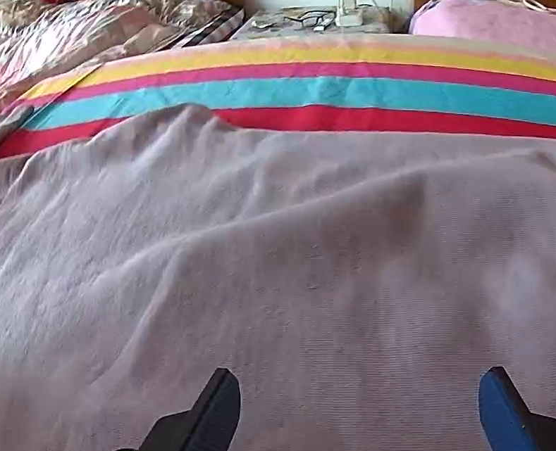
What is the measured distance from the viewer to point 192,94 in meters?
0.411

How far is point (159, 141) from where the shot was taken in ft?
1.014

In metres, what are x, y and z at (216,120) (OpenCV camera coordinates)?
(-0.047, -0.078, 0.316)

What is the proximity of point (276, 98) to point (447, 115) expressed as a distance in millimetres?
146

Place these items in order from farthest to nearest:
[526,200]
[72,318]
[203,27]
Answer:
[203,27], [72,318], [526,200]

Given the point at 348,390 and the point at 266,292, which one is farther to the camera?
the point at 266,292

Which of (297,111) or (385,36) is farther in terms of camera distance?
(385,36)

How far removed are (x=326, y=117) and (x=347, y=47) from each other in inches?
6.77

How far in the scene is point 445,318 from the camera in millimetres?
163

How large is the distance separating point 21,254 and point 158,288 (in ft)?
0.421

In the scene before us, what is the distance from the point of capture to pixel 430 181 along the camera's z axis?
0.680 feet

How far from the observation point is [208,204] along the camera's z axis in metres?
0.255

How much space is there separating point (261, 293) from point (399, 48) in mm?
357

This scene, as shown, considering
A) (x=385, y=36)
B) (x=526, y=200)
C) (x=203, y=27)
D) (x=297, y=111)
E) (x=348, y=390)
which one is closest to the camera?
(x=348, y=390)

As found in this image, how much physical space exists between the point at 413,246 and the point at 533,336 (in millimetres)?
67

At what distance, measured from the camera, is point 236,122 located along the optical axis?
0.347m

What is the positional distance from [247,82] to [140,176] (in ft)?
0.555

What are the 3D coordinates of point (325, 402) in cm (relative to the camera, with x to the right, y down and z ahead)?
(1.6, 6.5, 15.1)

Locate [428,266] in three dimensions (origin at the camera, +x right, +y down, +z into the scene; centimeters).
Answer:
(6.5, 1.7, 18.1)

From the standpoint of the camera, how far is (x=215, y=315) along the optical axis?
0.192m

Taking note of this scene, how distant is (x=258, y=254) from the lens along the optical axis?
0.676 feet

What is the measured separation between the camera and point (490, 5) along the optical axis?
0.990 m
